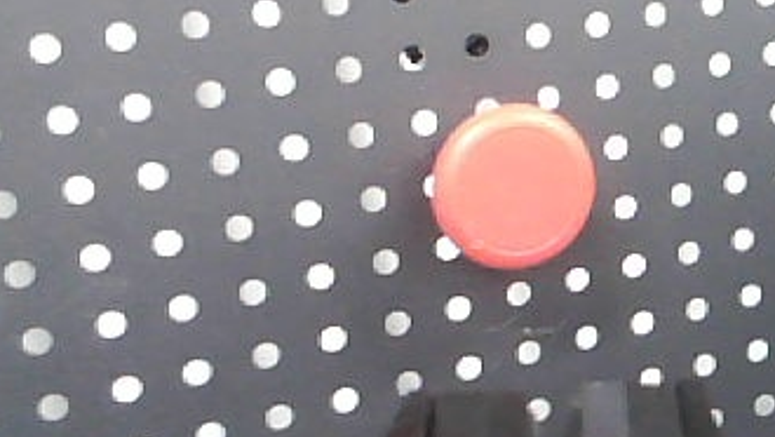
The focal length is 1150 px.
For my lab report, what is the width of the round red button at (517, 184)? [mm] Answer: 38
